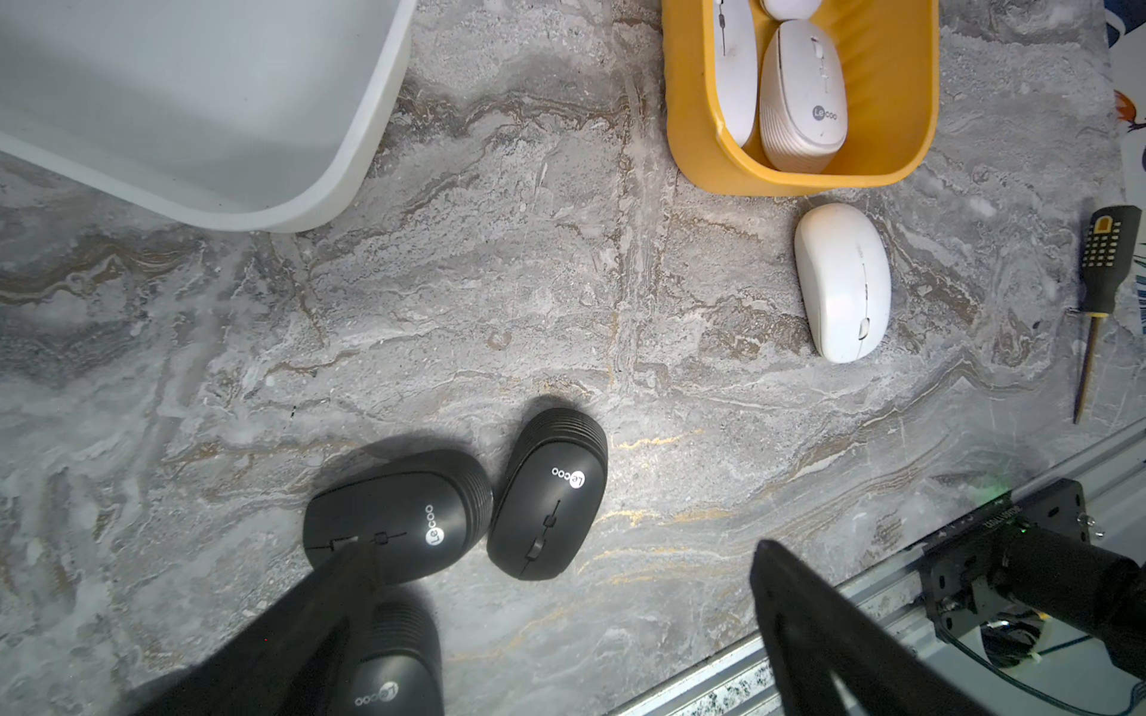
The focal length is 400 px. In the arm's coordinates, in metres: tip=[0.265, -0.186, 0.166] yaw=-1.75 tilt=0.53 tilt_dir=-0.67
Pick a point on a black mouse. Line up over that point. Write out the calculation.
Black mouse: pixel (558, 460)
Where the gripper would land: (499, 430)
Error right in the image ~ 0.030 m
Error up in the image ~ -0.012 m
Image right, in the arm's axes = (cos(yaw), sin(yaw)) = (cos(-1.75), sin(-1.75)) = (-0.178, -0.984)
Image up, in the arm's axes = (-sin(yaw), cos(yaw)) = (0.984, -0.178)
Move = error right * image right + error up * image up = 0.030 * (-0.178, -0.984) + (-0.012) * (0.984, -0.178) = (-0.017, -0.027) m
Goal = tip + move = (0.265, -0.186) + (-0.017, -0.027) = (0.248, -0.213) m
Length of the move = sqrt((-0.017)**2 + (-0.027)**2) = 0.032 m
Already lined up (within 0.02 m)? 0.032 >= 0.02, so no
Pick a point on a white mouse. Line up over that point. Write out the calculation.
White mouse: pixel (841, 257)
Where the gripper would land: (499, 430)
Error right in the image ~ 0.230 m
Error up in the image ~ 0.105 m
Image right, in the arm's axes = (cos(yaw), sin(yaw)) = (cos(-1.75), sin(-1.75)) = (-0.178, -0.984)
Image up, in the arm's axes = (-sin(yaw), cos(yaw)) = (0.984, -0.178)
Move = error right * image right + error up * image up = 0.230 * (-0.178, -0.984) + 0.105 * (0.984, -0.178) = (0.062, -0.245) m
Goal = tip + move = (0.265, -0.186) + (0.062, -0.245) = (0.327, -0.431) m
Length of the move = sqrt(0.062**2 + (-0.245)**2) = 0.253 m
Already lined up (within 0.02 m)? 0.253 >= 0.02, so no
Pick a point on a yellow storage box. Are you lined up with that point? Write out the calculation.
Yellow storage box: pixel (885, 33)
Where the gripper would land: (499, 430)
Error right in the image ~ 0.244 m
Error up in the image ~ 0.237 m
Image right, in the arm's axes = (cos(yaw), sin(yaw)) = (cos(-1.75), sin(-1.75)) = (-0.178, -0.984)
Image up, in the arm's axes = (-sin(yaw), cos(yaw)) = (0.984, -0.178)
Move = error right * image right + error up * image up = 0.244 * (-0.178, -0.984) + 0.237 * (0.984, -0.178) = (0.190, -0.282) m
Goal = tip + move = (0.265, -0.186) + (0.190, -0.282) = (0.455, -0.468) m
Length of the move = sqrt(0.190**2 + (-0.282)**2) = 0.340 m
Lined up (within 0.02 m)? 0.340 >= 0.02, so no
